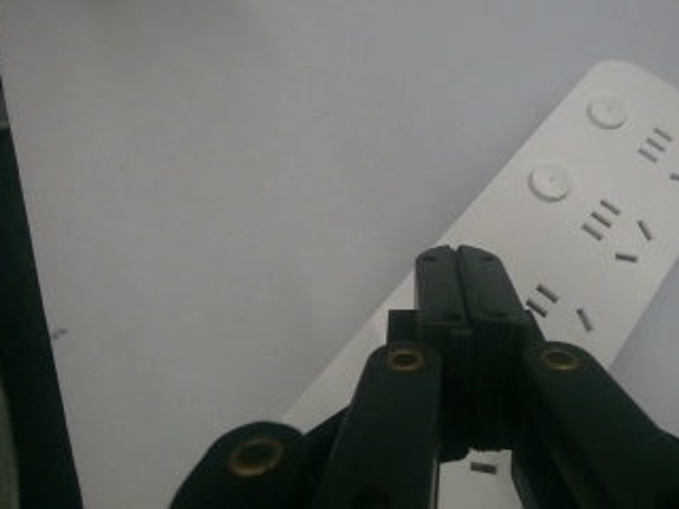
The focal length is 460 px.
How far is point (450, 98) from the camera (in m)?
0.223
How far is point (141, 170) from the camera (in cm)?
19.5
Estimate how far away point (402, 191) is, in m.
0.201
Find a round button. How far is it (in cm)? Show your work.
Pixel: (550, 181)
Opposite edges: (529, 182), (569, 182)
Apparent span = 569 − 529 = 40 px
Real span ≈ 1.5 cm
Depth = focal length × real span ÷ apparent span = 460 × 1.5 ÷ 40 = 17.2 cm
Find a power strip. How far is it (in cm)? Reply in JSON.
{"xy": [588, 213], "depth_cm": 16.6}
